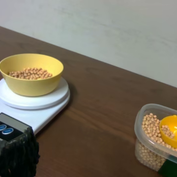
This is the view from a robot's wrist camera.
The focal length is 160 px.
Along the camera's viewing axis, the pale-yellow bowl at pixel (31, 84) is 12.1 inches out.
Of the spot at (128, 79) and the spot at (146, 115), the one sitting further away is the spot at (128, 79).
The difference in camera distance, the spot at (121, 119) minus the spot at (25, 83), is 2.5 inches.
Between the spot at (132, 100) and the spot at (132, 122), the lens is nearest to the spot at (132, 122).
